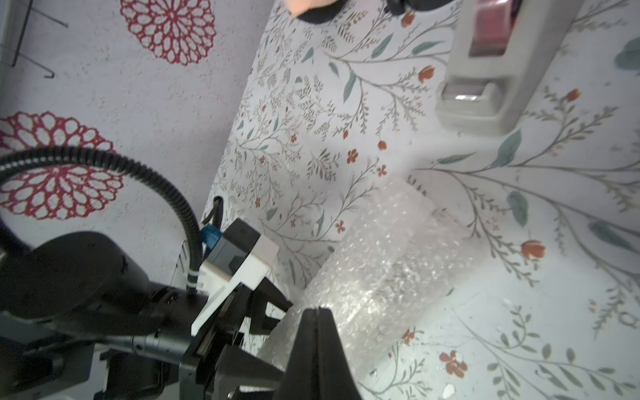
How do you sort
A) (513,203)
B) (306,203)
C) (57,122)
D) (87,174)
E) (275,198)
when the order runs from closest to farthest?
(513,203) → (306,203) → (275,198) → (57,122) → (87,174)

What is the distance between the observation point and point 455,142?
19.1 cm

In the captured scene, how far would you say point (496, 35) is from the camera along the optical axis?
14.7cm

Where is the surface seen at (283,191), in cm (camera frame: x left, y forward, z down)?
(5.3, 35.3, -0.7)

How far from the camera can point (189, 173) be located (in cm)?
59.9

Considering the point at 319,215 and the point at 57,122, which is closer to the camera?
the point at 319,215

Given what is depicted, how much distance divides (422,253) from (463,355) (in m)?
0.081

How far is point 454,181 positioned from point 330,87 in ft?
0.691

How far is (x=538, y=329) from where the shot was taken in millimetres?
139

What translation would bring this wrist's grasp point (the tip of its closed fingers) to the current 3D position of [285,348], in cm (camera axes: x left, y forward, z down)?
(2.9, 10.2, 7.5)

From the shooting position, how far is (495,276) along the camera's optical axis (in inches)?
6.20

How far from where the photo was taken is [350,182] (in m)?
0.263

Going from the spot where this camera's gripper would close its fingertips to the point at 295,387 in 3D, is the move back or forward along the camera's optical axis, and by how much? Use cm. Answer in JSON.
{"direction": "back", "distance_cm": 3.7}

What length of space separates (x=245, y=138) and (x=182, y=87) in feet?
0.668

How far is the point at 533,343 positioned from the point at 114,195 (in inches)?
28.43

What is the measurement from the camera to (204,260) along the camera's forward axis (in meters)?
0.180

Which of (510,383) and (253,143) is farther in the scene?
(253,143)

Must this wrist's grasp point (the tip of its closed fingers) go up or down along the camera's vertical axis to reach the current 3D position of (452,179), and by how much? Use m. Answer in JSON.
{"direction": "up", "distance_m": 0.064}

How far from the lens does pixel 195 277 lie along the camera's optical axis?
7.60 inches

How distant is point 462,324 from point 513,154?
12.2 centimetres

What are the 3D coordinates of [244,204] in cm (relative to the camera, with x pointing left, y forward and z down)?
(14.3, 43.7, 1.6)

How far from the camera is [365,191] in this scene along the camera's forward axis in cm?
24.6

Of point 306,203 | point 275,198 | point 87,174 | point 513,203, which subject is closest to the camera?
point 513,203

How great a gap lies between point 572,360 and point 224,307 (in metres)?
0.244

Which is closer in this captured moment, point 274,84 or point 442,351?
point 442,351

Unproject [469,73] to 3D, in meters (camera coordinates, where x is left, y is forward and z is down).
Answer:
(-0.112, 0.164, -0.084)

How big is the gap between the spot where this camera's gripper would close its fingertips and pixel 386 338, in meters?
0.110
